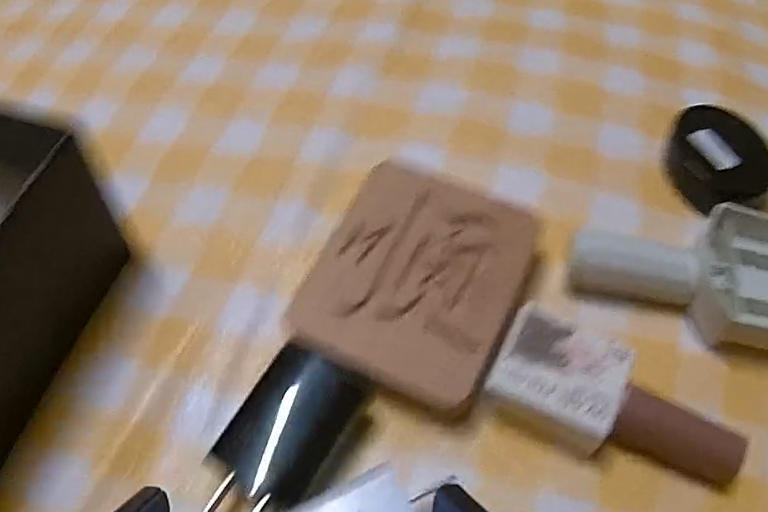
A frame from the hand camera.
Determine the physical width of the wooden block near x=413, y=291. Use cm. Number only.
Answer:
6.5
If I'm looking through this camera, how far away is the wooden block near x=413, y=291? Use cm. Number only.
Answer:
19.4
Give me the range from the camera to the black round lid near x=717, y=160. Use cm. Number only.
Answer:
19.5
